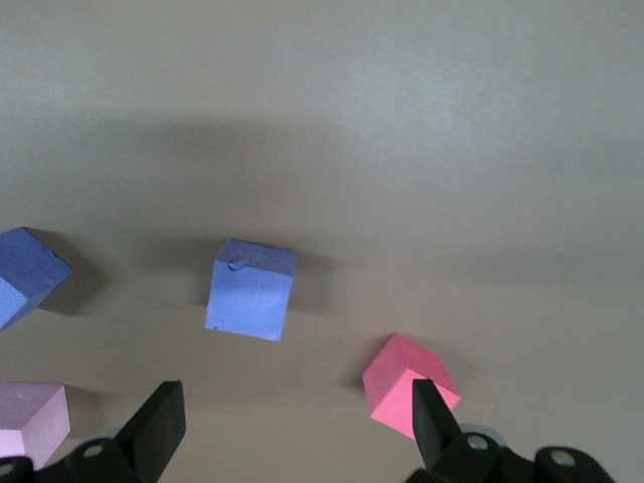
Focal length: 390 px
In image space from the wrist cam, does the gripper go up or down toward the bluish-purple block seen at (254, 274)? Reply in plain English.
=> I'd say up.
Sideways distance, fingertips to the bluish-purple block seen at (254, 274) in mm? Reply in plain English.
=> Close to 42 mm left.
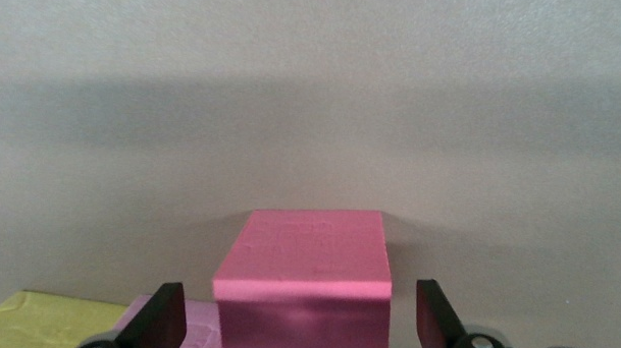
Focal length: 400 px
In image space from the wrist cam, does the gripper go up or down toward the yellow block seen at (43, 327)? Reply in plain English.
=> I'd say down.
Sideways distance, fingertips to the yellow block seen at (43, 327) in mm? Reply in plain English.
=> Close to 122 mm left.
